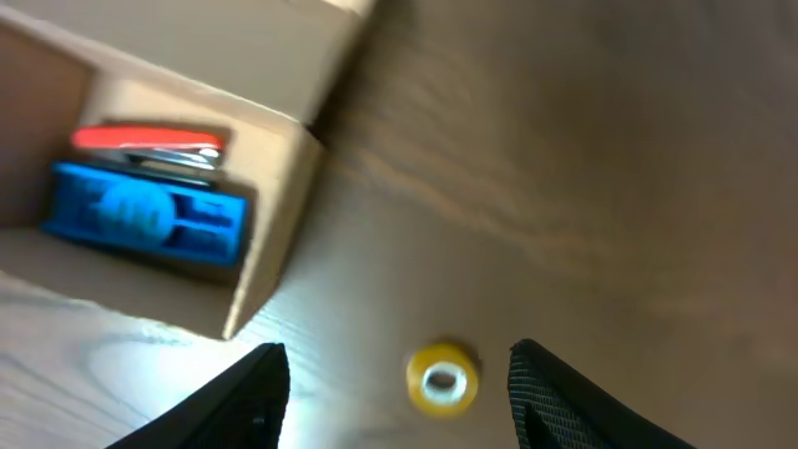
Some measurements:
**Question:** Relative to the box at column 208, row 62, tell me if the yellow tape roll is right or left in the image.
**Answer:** Right.

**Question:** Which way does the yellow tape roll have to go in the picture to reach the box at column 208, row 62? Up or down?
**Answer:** Up.

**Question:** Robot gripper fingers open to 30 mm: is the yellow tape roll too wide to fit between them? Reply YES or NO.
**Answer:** YES.

